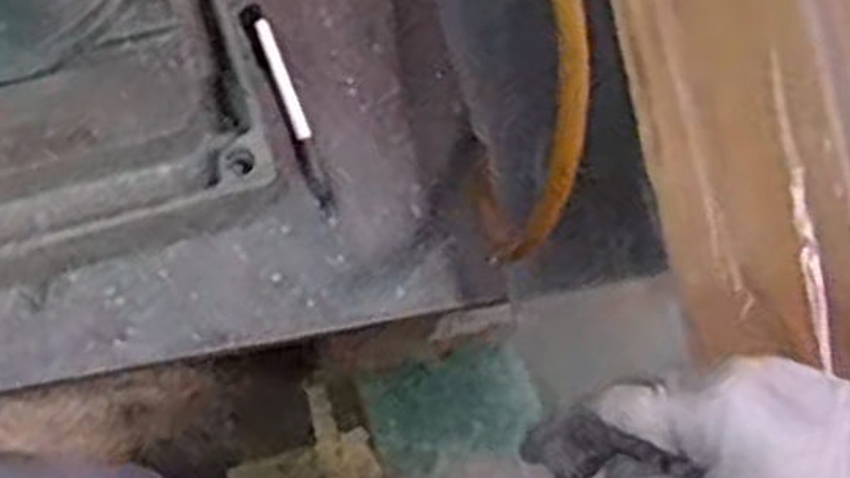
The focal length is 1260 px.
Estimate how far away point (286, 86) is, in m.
0.753
